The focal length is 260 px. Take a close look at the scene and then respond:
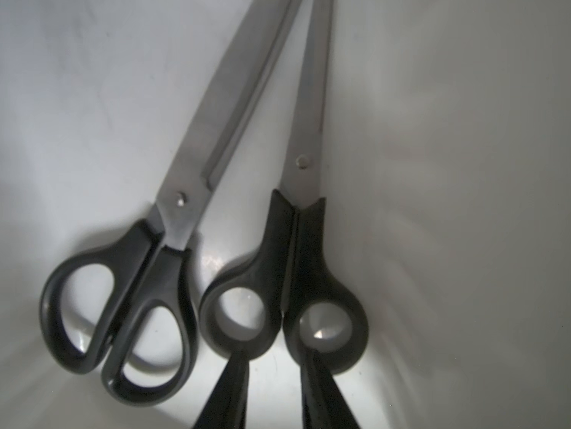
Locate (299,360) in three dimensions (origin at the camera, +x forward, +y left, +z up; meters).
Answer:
(0.103, -0.005, -0.055)

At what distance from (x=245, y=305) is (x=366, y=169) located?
68mm

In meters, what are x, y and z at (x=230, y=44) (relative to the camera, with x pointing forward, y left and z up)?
(0.084, 0.018, 0.052)

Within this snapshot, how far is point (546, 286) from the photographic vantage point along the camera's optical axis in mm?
94

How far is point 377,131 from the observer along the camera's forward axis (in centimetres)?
8.6

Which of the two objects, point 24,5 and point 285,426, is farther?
point 285,426

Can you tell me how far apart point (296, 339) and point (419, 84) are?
3.64 inches

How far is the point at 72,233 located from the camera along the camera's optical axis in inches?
4.15

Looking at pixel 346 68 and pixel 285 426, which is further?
pixel 285 426

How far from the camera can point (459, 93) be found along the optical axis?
81 mm

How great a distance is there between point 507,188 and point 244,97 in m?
0.091

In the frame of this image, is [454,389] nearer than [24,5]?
No

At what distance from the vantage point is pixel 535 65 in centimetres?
7.8

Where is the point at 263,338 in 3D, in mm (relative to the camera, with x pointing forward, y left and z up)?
(104, 9, -47)

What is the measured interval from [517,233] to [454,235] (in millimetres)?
20

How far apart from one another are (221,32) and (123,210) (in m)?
0.073

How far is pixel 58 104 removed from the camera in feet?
0.302

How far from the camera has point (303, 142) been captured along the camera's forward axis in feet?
0.291

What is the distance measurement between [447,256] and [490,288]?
0.020 m

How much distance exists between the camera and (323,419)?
0.063 metres

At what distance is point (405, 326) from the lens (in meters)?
0.103
